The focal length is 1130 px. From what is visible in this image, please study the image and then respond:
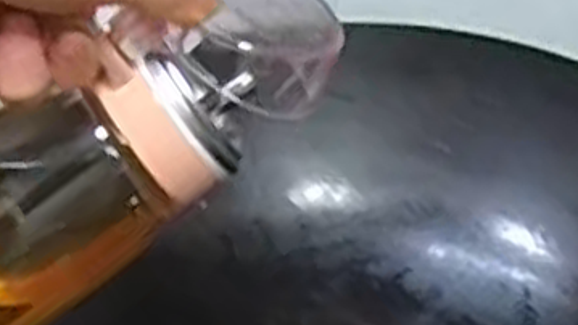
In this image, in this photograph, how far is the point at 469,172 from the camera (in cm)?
63.3

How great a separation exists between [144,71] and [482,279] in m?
0.298

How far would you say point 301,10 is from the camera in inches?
16.13

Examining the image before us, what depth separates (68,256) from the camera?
0.404 metres

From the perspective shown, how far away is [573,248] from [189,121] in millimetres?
285

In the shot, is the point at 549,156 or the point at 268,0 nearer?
the point at 268,0

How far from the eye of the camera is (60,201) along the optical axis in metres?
0.397

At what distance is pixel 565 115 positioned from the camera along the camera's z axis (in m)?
0.616

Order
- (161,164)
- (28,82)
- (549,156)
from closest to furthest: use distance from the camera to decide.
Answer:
(28,82) < (161,164) < (549,156)

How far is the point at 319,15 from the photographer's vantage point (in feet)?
1.359

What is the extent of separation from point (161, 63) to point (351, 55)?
0.817 ft

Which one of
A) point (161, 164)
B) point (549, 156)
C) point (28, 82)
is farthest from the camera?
point (549, 156)

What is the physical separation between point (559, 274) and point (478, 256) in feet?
0.139

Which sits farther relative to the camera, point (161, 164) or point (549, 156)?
point (549, 156)

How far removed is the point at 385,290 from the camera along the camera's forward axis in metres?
0.639

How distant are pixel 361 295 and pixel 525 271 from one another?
8.8cm

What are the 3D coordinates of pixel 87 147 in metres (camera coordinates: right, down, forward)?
(-0.071, -0.005, 0.394)

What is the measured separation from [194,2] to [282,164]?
0.276 meters

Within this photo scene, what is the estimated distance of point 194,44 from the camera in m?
0.386

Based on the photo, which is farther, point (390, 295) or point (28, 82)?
point (390, 295)

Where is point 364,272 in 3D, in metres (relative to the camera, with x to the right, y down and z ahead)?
(0.042, 0.062, 0.642)

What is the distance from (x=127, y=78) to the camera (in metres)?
0.382

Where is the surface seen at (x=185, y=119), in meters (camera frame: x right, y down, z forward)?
(-0.036, -0.015, 0.398)
